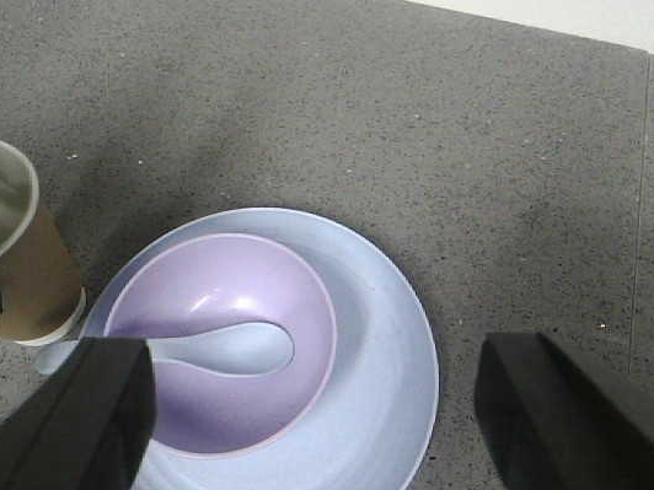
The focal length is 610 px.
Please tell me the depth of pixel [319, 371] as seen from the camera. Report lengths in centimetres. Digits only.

36.1

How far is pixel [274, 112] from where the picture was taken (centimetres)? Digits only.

51.5

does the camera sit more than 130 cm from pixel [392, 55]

Nope.

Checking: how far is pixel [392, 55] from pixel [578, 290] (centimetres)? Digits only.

26.0

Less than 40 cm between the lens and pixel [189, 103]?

Nope.

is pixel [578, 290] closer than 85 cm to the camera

Yep.

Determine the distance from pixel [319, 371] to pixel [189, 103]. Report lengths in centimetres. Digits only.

27.6

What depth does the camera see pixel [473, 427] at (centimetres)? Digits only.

38.9

